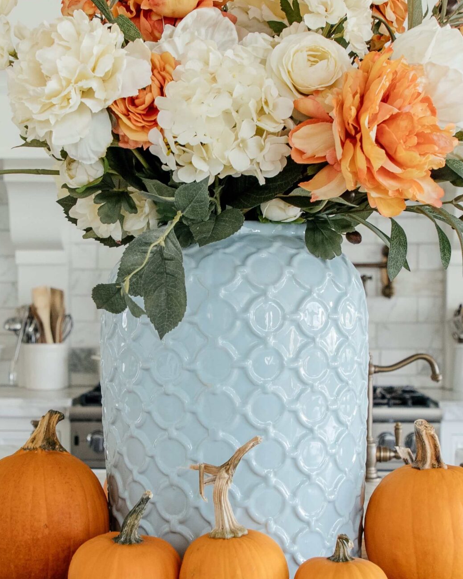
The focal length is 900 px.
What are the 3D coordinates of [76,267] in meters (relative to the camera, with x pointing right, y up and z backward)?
(-0.61, 0.09, -3.58)

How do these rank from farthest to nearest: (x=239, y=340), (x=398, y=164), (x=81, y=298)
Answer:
(x=81, y=298)
(x=239, y=340)
(x=398, y=164)

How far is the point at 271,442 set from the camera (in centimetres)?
77

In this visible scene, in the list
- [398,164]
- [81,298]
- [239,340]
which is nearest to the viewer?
[398,164]

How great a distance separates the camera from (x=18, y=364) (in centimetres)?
327

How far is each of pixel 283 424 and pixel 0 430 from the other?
2384 mm

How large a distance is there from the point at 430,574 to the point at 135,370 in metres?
0.32

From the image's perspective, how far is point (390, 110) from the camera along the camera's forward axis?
62 centimetres

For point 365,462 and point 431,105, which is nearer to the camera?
point 431,105

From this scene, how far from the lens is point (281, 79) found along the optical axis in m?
0.67

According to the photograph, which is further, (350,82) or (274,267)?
(274,267)

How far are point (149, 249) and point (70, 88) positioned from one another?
0.42 feet

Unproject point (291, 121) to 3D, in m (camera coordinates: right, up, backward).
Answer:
(0.05, 0.13, -0.69)

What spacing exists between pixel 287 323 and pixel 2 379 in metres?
3.05

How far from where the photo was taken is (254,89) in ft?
2.19

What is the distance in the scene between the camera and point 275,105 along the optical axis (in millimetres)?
667

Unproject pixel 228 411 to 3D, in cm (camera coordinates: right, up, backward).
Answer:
(0, -10, -77)

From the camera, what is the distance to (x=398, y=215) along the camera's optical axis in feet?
2.14

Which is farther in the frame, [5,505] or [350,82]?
[5,505]

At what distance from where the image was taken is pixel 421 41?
26.0 inches

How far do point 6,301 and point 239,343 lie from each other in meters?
3.03

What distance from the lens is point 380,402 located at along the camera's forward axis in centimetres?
296

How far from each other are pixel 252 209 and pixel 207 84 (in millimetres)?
153
